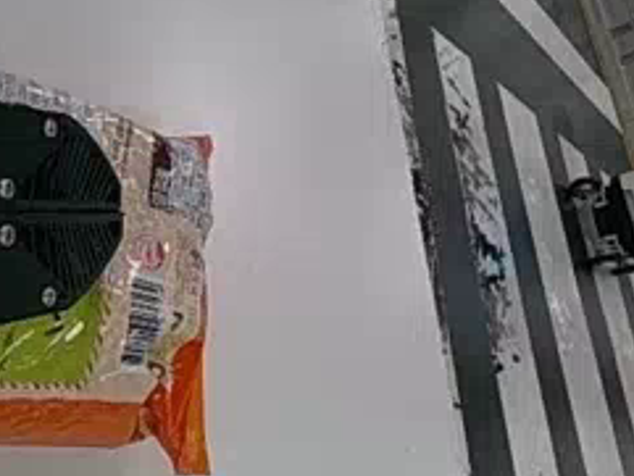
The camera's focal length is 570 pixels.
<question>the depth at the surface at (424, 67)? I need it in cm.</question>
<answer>258.3 cm</answer>
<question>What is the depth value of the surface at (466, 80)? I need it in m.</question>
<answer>2.953 m</answer>
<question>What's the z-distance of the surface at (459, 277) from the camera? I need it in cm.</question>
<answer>226.4 cm</answer>
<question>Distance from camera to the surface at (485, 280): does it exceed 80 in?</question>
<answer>yep</answer>
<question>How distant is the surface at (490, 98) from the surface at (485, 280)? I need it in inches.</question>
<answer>46.8 in</answer>
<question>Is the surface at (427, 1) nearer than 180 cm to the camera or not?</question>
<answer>nope</answer>
